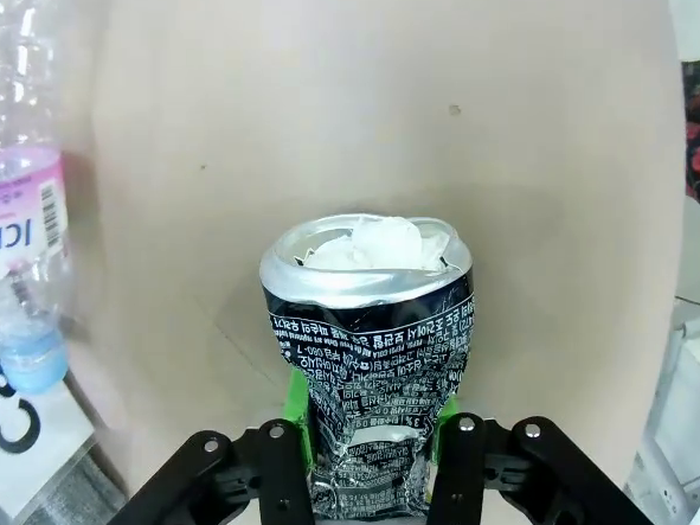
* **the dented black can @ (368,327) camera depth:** 9.8cm
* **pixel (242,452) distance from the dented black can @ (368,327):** 4.6cm
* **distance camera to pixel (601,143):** 13.3cm
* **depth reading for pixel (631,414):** 18.4cm
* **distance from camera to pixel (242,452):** 9.9cm
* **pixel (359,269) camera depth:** 10.0cm
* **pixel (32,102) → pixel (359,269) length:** 14.4cm
